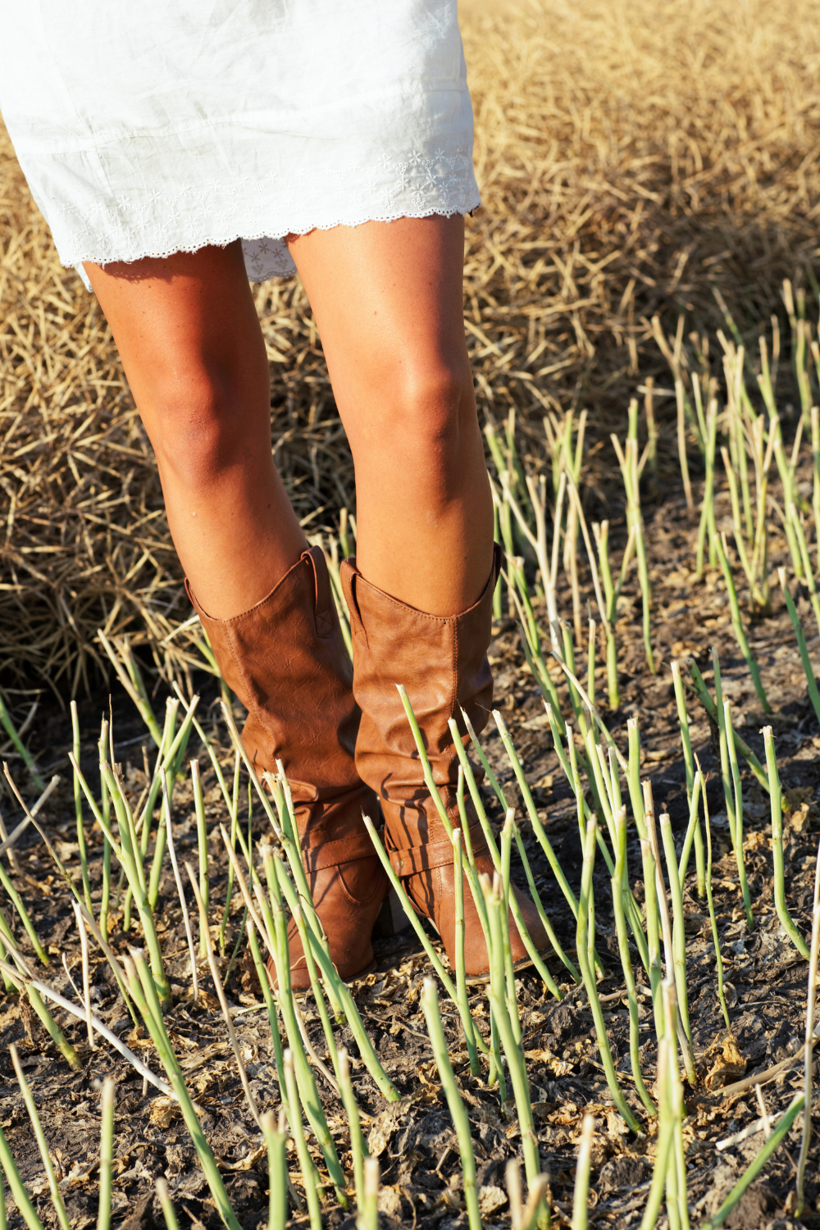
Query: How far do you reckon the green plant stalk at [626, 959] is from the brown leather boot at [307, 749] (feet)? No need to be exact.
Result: 1
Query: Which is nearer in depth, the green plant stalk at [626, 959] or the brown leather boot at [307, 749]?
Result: green plant stalk
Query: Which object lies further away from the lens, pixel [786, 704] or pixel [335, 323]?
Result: pixel [786, 704]
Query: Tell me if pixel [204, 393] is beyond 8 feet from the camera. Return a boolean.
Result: false
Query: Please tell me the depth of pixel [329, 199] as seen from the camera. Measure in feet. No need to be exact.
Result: 4
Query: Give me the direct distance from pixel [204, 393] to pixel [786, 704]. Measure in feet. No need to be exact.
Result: 2
